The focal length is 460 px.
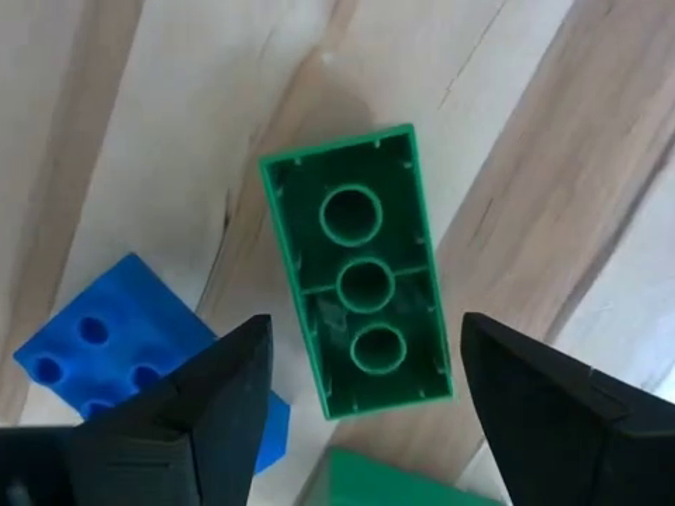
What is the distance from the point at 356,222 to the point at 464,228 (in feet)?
0.113

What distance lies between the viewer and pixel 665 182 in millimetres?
116

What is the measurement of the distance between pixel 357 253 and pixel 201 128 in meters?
0.049

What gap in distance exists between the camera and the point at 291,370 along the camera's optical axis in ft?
0.432

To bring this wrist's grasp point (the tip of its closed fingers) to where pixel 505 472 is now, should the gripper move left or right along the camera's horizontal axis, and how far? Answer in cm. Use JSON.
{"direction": "right", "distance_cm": 2.3}

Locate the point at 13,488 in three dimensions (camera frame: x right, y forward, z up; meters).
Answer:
(-0.026, 0.036, -0.019)

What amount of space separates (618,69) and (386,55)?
2.17 inches

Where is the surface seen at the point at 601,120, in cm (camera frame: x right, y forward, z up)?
(6.4, 11.1, 3.2)

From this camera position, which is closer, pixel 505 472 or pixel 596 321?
pixel 505 472

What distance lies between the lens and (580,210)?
0.118 metres

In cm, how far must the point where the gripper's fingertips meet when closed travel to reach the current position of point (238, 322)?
4.1

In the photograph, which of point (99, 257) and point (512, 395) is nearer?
point (512, 395)

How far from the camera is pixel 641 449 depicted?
0.176 feet

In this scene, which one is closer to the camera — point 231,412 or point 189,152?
point 231,412

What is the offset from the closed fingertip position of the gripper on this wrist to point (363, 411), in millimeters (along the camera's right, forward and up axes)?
(-2, 0, -19)

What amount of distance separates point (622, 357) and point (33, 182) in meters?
0.168

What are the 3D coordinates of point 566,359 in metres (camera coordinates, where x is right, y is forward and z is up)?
(0.040, 0.080, -0.019)

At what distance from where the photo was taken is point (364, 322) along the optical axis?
0.106 meters

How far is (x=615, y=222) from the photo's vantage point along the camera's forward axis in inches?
4.70

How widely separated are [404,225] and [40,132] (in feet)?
0.299

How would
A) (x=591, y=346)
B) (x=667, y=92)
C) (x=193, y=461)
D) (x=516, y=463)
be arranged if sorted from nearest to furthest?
(x=193, y=461) < (x=516, y=463) < (x=667, y=92) < (x=591, y=346)

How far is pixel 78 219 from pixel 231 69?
56 mm

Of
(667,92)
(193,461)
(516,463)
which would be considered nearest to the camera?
(193,461)

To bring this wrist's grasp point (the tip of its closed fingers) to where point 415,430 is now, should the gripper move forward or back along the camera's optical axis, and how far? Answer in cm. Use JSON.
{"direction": "forward", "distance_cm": 2.9}

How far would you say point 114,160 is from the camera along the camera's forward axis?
0.112 m

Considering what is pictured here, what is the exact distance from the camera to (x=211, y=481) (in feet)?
0.217

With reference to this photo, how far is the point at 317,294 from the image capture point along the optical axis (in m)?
0.108
